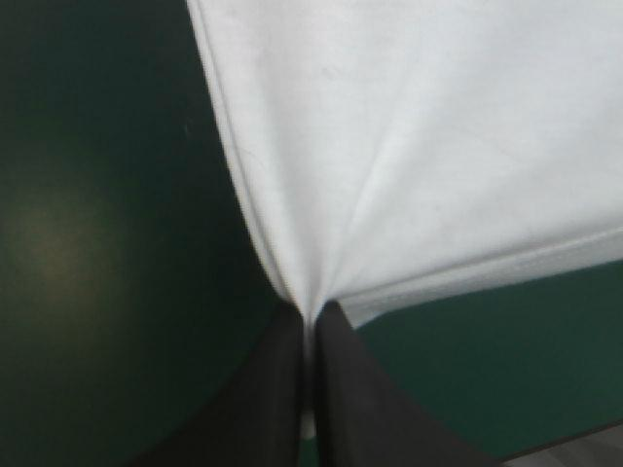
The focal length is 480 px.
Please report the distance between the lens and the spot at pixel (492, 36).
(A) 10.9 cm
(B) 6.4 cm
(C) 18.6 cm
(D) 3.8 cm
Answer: (C)
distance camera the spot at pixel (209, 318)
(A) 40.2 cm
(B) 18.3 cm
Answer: (B)
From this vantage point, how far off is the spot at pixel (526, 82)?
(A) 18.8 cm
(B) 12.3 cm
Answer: (A)
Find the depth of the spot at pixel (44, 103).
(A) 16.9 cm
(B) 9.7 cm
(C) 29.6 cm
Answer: (A)
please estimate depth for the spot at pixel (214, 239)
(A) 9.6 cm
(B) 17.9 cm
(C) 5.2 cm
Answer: (B)
